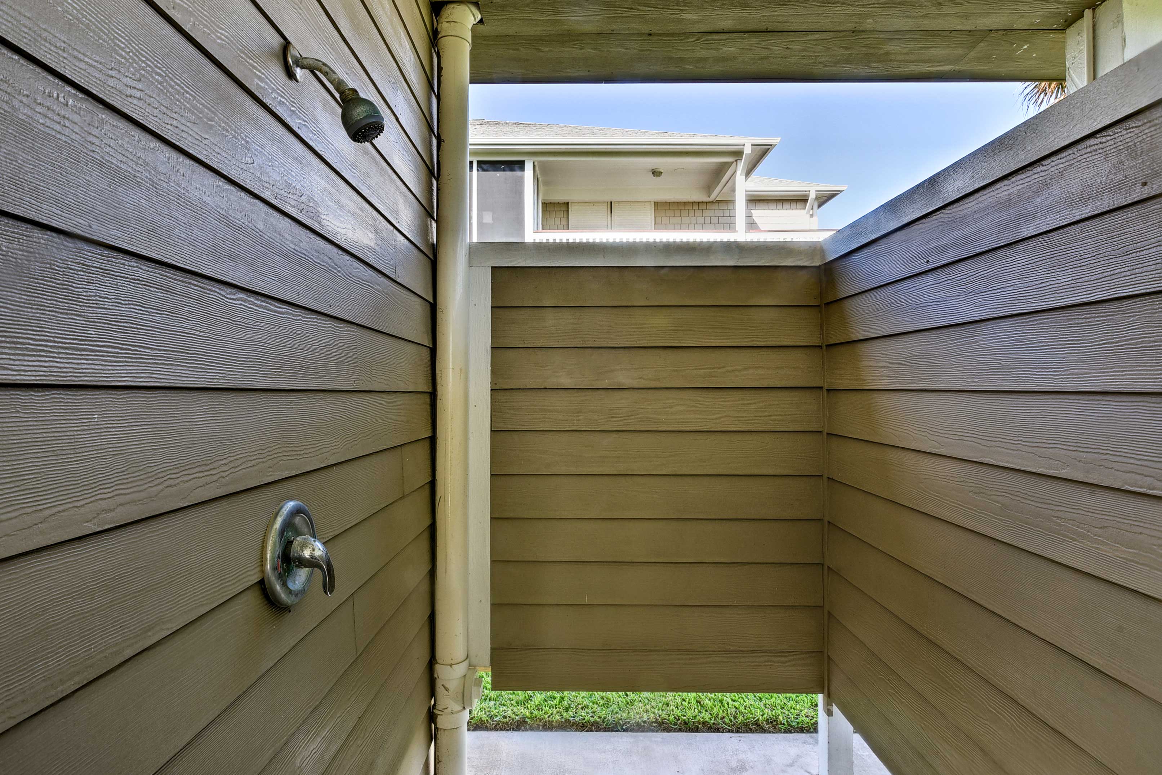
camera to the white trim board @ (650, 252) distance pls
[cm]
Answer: 222.2 centimeters
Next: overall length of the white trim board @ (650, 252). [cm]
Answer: 113.8 centimeters
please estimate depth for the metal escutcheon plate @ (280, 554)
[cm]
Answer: 116.2 centimeters
